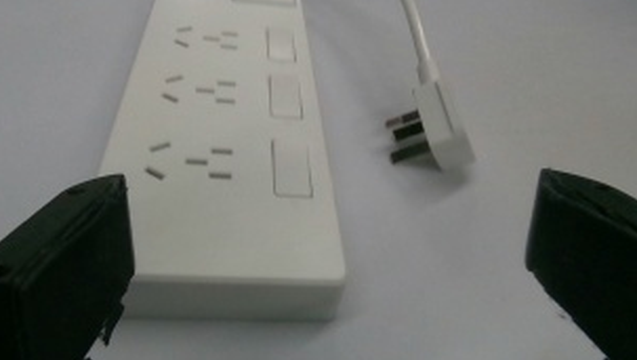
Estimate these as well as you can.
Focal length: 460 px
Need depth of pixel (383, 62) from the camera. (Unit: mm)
285 millimeters or so.

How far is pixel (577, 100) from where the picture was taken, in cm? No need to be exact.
Roughly 29 centimeters.

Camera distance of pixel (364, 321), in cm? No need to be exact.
16 centimeters from the camera.

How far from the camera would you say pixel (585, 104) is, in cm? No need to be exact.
29 centimeters or so.

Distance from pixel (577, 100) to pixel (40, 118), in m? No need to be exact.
Looks like 0.30 meters.

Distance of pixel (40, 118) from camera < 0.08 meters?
no

